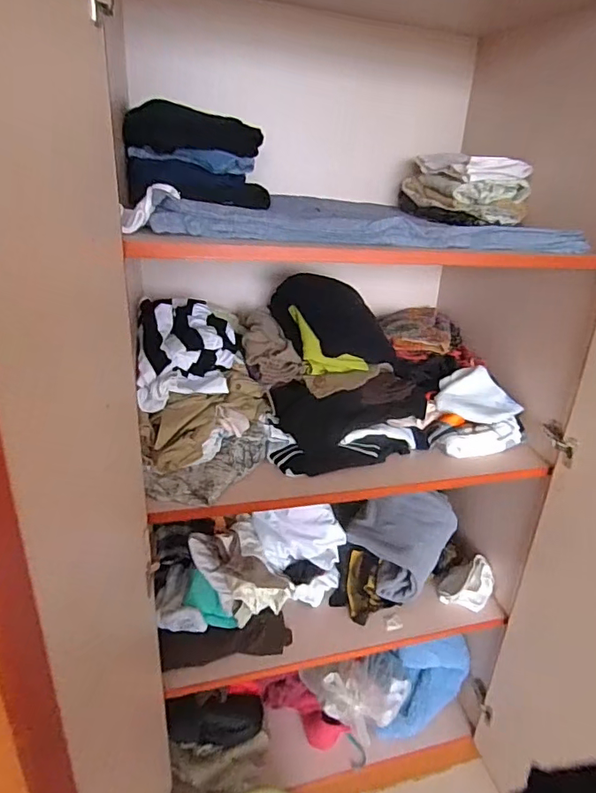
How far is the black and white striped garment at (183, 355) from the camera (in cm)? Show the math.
Edges: (155, 299), (155, 413)
Physical size ≈ 23.0 cm
Size in the image = 413 - 299 = 114 px
Focal length ≈ 510 px
Distance from the camera = focal length · physical size / size in the image = 510 · 23.0 / 114 = 102.9 cm
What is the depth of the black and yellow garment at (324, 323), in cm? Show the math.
Edges: (295, 274), (360, 370)
Physical size ≈ 27.2 cm
Size in the image = √((360 - 295)² + (370 - 274)²) = 116 px
Distance from the camera = focal length · physical size / size in the image = 510 · 27.2 / 116 = 119.6 cm
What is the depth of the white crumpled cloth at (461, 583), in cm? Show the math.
Edges: (435, 588), (494, 587)
Physical size ≈ 15.2 cm
Size in the image = √((494 - 435)² + (588 - 587)²) = 59 px
Distance from the camera = focal length · physical size / size in the image = 510 · 15.2 / 59 = 131.4 cm
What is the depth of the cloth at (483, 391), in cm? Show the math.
Edges: (435, 407), (523, 407)
Physical size ≈ 20.2 cm
Size in the image = 523 - 435 = 88 px
Distance from the camera = focal length · physical size / size in the image = 510 · 20.2 / 88 = 117.1 cm
